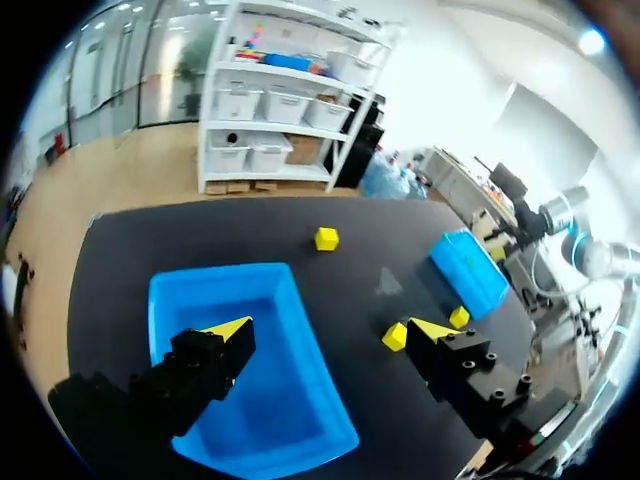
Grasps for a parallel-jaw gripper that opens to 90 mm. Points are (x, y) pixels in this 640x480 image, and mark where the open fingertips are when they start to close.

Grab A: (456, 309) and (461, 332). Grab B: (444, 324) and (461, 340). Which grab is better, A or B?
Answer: A

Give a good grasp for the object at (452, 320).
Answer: [[447, 311], [464, 326]]

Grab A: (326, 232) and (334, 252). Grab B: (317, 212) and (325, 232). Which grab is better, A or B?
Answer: A

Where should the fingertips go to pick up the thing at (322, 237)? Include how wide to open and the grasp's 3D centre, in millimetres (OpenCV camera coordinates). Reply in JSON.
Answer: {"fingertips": [[310, 249], [342, 246]], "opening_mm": 65, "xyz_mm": [-4, 6, 383]}

